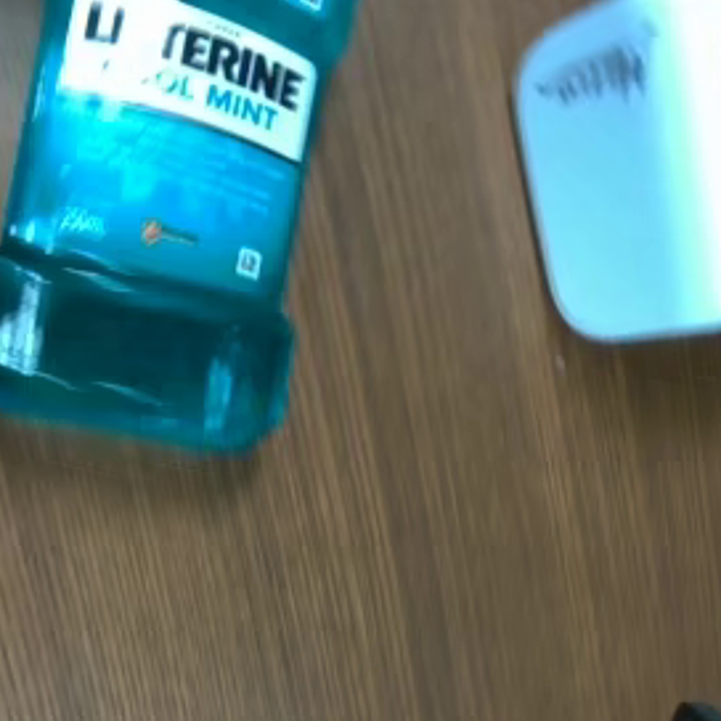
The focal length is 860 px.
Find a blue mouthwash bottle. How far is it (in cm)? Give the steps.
Pixel: (125, 332)
Edges: (19, 154), (298, 204)
Size in the image = sqrt((298 - 19)^2 + (204 - 154)^2) = 283 px
Physical size: about 6.6 cm
Depth = focal length * physical size / size in the image = 860 * 6.6 / 283 = 20.1 cm
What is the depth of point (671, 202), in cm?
22.0
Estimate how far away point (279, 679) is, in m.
0.24
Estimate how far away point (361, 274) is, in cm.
24.7
